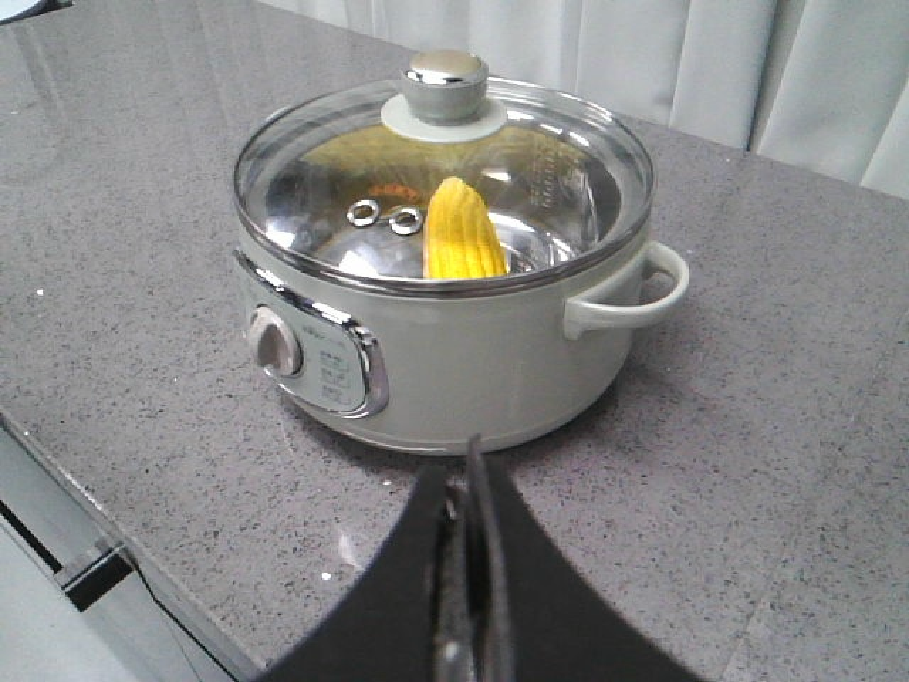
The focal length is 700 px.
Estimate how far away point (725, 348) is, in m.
0.489
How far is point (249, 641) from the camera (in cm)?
33.6
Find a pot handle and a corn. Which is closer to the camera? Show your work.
Pot handle: pixel (585, 316), depth ≈ 33.6 cm
Corn: pixel (462, 249), depth ≈ 39.6 cm
Comparison: 33.6 < 39.6
Answer: pot handle
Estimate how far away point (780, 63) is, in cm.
64.7
